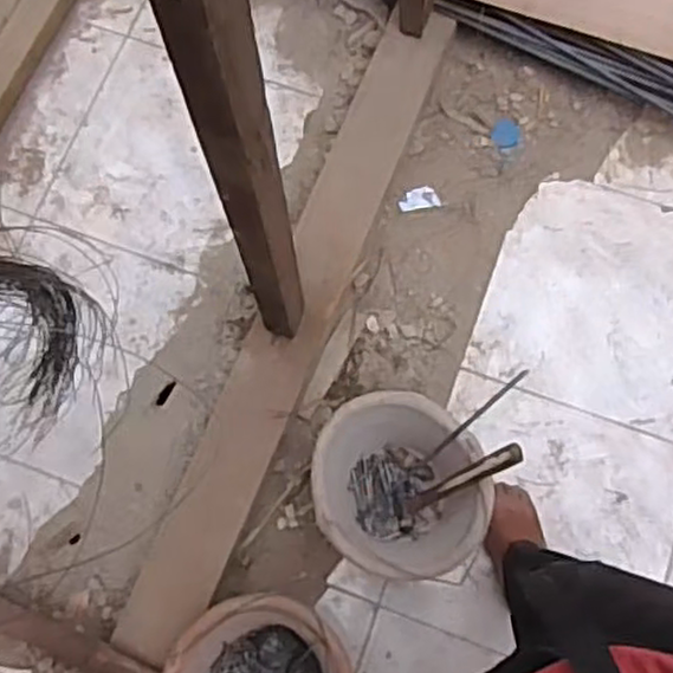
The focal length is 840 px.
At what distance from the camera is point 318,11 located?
1.56m

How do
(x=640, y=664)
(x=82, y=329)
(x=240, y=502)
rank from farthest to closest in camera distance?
(x=82, y=329) > (x=240, y=502) > (x=640, y=664)

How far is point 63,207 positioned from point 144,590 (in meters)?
0.67

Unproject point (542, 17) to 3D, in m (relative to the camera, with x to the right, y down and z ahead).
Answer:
(0.362, -0.562, 1.464)

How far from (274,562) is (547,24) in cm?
99.7

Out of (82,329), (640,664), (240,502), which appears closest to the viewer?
(640,664)

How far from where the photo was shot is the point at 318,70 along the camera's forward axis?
60.07 inches

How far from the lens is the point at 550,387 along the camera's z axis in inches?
54.50

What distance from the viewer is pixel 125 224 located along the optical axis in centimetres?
146.2

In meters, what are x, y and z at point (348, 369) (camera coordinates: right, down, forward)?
(0.020, 0.055, 1.392)

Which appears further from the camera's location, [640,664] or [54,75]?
[54,75]

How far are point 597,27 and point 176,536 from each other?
3.605 ft

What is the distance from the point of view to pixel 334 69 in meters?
1.52

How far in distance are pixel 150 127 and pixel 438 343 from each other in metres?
0.65

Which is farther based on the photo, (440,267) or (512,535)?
(440,267)

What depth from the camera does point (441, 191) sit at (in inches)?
58.16

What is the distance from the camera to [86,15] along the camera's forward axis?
1.55 metres

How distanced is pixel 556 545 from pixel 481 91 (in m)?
0.80

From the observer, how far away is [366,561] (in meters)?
1.18

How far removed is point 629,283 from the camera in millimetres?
1418

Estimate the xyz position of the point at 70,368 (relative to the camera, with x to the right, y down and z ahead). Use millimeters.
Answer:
(-447, 54, 1415)

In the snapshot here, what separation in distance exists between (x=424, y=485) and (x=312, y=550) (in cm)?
20.2

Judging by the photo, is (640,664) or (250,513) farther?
(250,513)
